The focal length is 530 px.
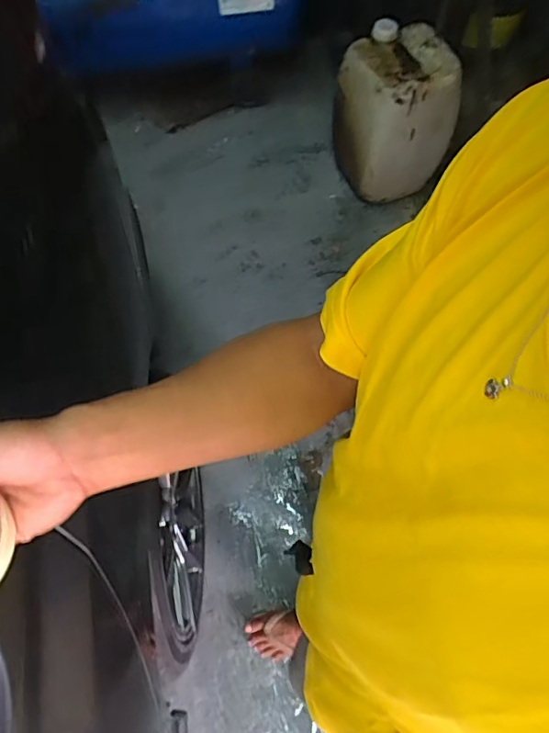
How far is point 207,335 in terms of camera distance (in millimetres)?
1588

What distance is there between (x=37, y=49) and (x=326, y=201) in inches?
37.92

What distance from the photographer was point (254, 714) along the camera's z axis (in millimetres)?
1181

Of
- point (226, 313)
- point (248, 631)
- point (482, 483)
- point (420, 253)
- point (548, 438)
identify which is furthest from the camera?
point (226, 313)

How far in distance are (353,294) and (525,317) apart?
16.3 centimetres

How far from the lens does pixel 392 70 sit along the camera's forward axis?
1.510 meters

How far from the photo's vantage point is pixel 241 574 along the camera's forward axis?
4.290 ft

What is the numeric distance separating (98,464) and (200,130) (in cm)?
189.9

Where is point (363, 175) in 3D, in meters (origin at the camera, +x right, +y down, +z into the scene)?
(0.282, -0.607, 1.678)

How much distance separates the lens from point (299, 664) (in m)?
0.841

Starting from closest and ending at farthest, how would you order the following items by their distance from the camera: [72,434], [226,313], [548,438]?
[548,438]
[72,434]
[226,313]

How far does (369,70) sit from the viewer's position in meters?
1.526

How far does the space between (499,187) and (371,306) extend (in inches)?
4.46

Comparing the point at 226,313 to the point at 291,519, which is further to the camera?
the point at 226,313

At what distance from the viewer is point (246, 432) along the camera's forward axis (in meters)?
0.423

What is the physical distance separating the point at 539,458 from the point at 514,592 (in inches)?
2.32

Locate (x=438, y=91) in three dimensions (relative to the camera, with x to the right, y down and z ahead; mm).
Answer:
(461, -773, 1481)

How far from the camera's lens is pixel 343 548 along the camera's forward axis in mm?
402

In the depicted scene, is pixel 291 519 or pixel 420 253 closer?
pixel 420 253

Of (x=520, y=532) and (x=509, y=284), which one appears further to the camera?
(x=509, y=284)

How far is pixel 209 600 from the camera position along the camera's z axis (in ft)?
4.170

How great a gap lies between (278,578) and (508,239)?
3.986 feet

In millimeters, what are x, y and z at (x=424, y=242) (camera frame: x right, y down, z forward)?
(95, -78, 333)
